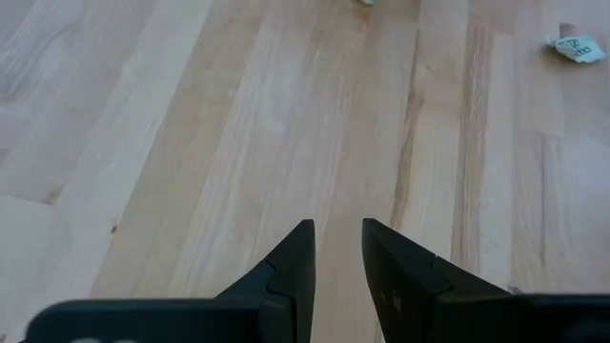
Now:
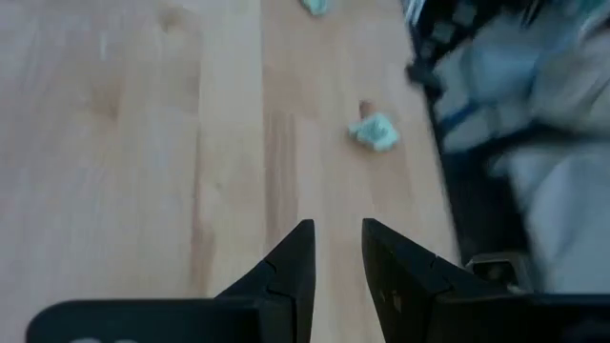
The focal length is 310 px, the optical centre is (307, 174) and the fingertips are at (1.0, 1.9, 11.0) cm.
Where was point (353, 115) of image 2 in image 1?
[552, 34]
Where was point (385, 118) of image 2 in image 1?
[589, 39]
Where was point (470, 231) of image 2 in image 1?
out of view
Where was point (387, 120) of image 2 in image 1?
[592, 41]
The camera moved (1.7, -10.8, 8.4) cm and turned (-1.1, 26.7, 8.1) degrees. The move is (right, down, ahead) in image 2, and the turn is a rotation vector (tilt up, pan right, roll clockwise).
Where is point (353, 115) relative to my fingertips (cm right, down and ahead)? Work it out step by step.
Same point in image 1: (552, 34)
Lens distortion: small
With the camera's turn undone = (552, 34) rotated by (1.1, -26.7, -8.1) degrees = (355, 36)
Disparity in y = 36 − 115 = -79 px
Pixels from centre = 36 − 174 = -138 px
Depth = (focal length × move down − pixels from centre × move ahead) / disparity = (310 × (-10.8) − (-138) × 8.4) / (-79) = (-3348 − (-1159.2)) / (-79) = -2188.8 / (-79) = 27.7 cm
Right of the camera = (x − centre x) × depth / focal length = (353 − 307) × 27.7 / 310 = 4.1 cm
Down from the camera = (y − centre y) × depth / focal length = (115 − 174) × 27.7 / 310 = -5.3 cm
From the fingertips = (right, down, depth) − fingertips = (4.1, -5.3, 27.7) − (1.0, 1.9, 11.0) = (3.1, -7.2, 16.7) cm
Would closing now pinch that exact spot? no
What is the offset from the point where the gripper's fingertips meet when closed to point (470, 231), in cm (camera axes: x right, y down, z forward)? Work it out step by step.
Same point in image 1: out of view, so can't triangulate
Depth by eye ≈ 28.2 cm
Right of the camera ≈ 15.0 cm
Down from the camera ≈ 5.2 cm
From the fingertips = (right, down, depth) − fingertips = (15.0, 5.2, 28.2) − (1.0, 1.9, 11.0) = (14.0, 3.3, 17.2) cm
Would closing now pinch that exact spot? no
